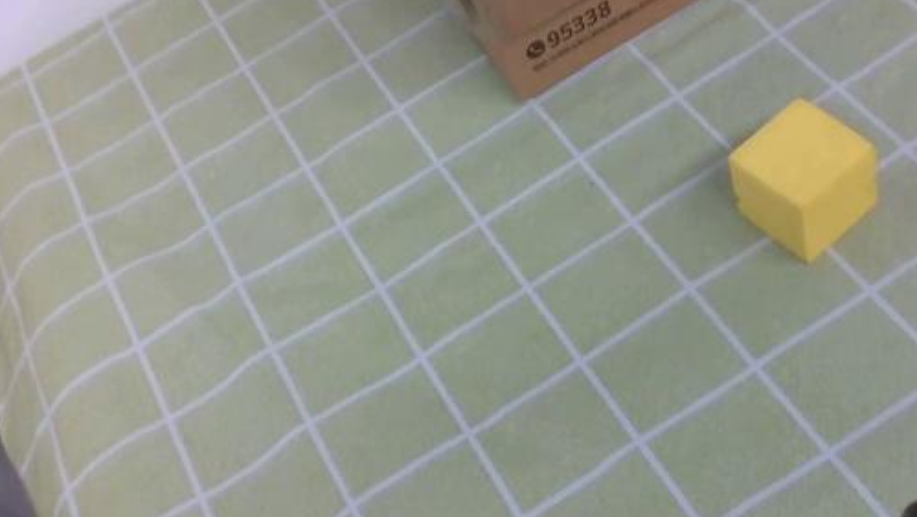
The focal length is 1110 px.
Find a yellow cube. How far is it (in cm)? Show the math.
Location: (803, 177)
Endpoints: (754, 223), (855, 132)
Span in the image = √((855 − 754)² + (223 − 132)²) = 136 px
Physical span ≈ 4.9 cm
Distance = focal length × physical span / span in the image = 1110 × 4.9 / 136 = 40.0 cm
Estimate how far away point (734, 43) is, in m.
0.467
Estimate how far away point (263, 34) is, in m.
0.547
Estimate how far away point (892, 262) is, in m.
0.396
